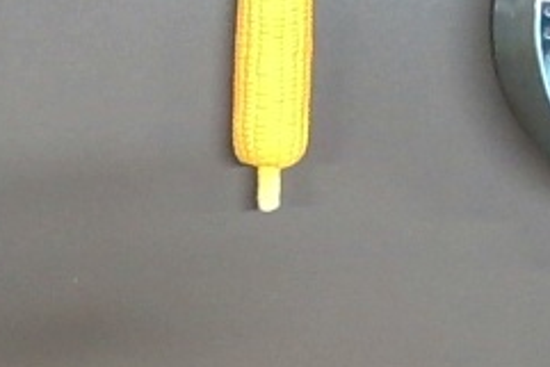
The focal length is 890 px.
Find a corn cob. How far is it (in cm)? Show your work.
Location: (272, 10)
Edges: (236, 37), (311, 37)
Apparent span = 311 − 236 = 75 px
Real span ≈ 4.6 cm
Depth = focal length × real span / apparent span = 890 × 4.6 / 75 = 54.6 cm
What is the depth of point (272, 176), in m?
0.57
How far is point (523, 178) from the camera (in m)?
0.59
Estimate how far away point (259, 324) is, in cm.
61.8
